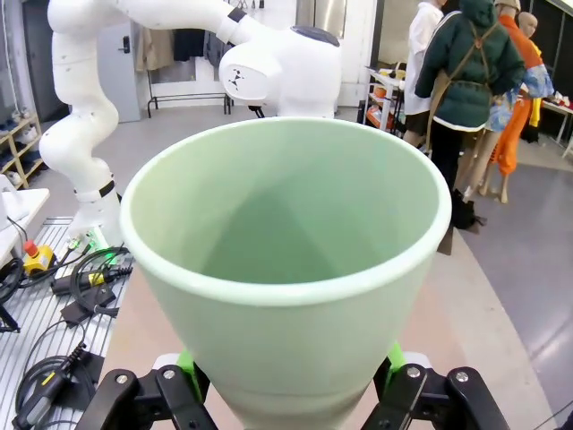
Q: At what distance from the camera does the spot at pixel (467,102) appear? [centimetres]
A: 141 centimetres
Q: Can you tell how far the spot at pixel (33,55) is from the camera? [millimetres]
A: 3039 millimetres
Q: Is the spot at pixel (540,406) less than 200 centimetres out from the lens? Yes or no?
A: yes
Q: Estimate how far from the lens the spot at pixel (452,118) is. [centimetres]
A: 148 centimetres
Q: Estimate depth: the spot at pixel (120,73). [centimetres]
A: 306 centimetres
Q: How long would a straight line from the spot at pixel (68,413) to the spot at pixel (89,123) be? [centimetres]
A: 63 centimetres
